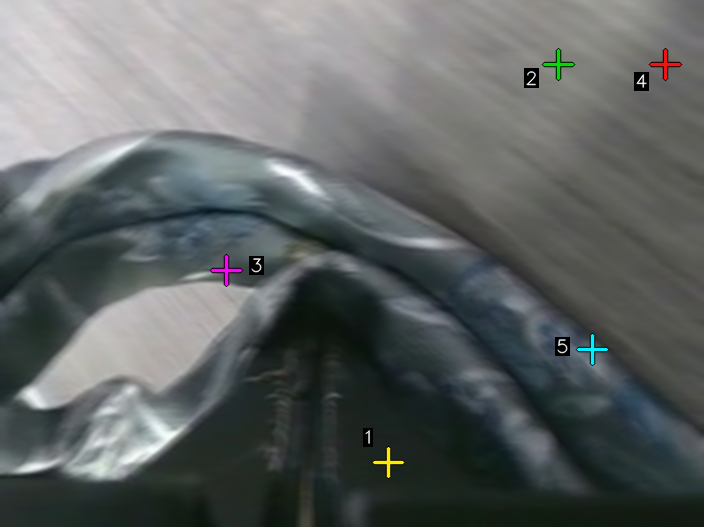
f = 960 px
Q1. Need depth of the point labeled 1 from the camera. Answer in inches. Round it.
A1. approx. 4 in

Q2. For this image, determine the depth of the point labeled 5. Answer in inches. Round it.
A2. approx. 4 in

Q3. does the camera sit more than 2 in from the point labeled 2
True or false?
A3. true

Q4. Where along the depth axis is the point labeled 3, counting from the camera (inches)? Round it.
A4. approx. 5 in

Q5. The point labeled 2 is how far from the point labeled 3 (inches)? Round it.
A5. approx. 2 in

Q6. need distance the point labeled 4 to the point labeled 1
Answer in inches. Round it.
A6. approx. 2 in

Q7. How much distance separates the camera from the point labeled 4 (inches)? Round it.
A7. approx. 3 in

